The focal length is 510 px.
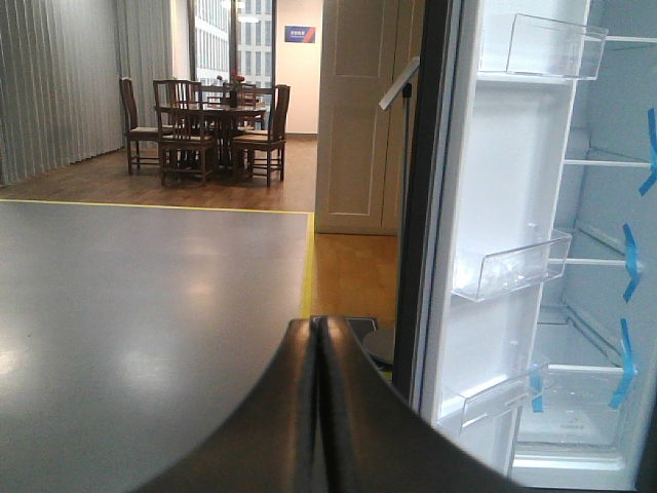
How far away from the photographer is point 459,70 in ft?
2.78

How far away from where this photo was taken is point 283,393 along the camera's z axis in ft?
0.27

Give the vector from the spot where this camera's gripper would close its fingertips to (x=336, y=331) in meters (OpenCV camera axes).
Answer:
(0.004, -0.006, -0.010)

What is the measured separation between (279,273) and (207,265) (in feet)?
1.32

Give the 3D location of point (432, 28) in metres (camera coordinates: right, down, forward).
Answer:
(0.198, -0.329, 0.867)

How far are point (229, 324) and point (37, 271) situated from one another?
3.928ft

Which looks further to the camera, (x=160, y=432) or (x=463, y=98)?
(x=160, y=432)

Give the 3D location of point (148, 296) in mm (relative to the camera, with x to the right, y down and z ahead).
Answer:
(-780, 343, 2381)

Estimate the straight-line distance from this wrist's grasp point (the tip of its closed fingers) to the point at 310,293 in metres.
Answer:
2.42

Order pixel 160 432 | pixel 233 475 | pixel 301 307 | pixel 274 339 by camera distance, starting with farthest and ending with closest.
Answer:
1. pixel 301 307
2. pixel 274 339
3. pixel 160 432
4. pixel 233 475

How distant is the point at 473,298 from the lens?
0.94 metres

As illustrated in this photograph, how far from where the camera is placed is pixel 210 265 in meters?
2.79

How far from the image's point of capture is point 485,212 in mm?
992

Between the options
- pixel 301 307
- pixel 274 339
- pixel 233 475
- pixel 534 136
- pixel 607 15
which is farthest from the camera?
pixel 301 307

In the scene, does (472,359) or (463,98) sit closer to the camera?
(463,98)

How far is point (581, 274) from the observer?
1255 millimetres

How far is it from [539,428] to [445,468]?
141.0 centimetres

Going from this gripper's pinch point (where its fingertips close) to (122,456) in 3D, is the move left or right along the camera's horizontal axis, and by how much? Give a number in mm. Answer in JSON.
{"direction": "left", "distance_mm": 516}

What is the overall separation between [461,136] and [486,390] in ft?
1.76

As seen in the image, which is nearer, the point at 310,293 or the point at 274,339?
the point at 274,339

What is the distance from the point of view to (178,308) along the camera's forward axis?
226.4 cm

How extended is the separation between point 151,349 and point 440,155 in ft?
4.73

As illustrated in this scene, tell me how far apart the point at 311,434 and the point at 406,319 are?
949mm

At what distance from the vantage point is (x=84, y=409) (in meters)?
1.57

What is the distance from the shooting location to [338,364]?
93mm

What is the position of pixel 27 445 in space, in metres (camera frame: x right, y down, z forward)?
(-0.791, 0.611, 1.405)

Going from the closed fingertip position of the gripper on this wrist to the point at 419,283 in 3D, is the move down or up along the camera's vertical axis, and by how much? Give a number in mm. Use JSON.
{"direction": "down", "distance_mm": 87}
